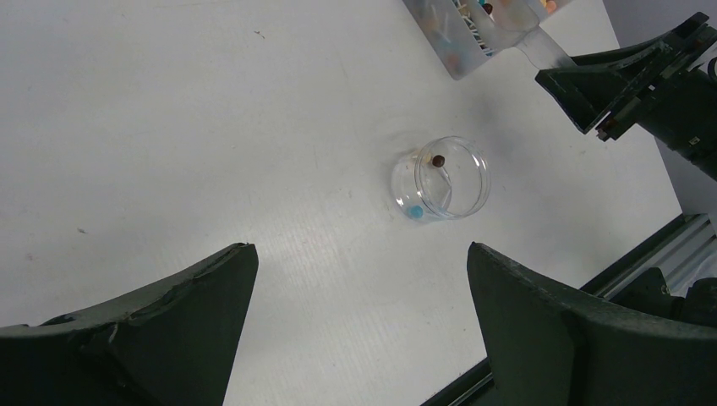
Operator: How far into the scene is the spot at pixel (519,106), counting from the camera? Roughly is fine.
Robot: 0.50 metres or so.
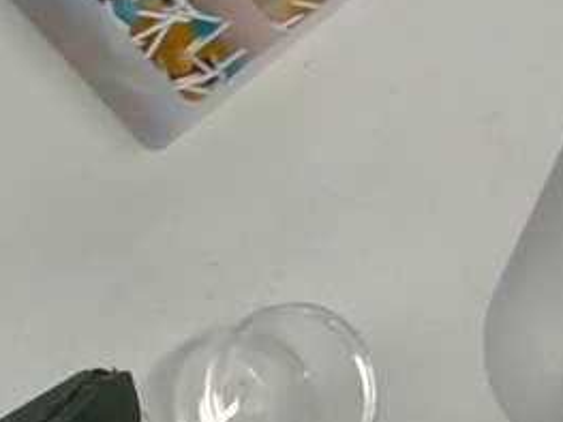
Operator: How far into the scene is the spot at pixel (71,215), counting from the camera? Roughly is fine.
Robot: 0.47 metres or so.
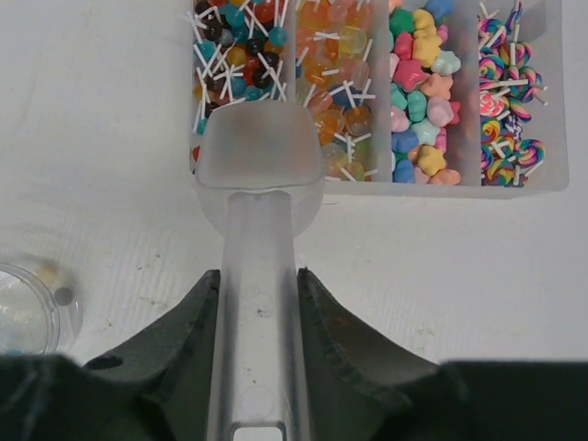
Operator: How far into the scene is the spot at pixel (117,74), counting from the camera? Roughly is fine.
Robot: 0.33 metres or so.
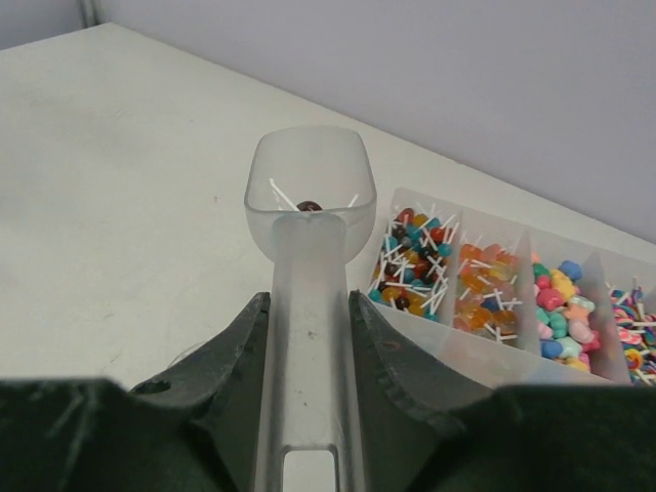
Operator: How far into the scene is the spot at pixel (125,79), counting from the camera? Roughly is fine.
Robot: 0.67 metres or so.
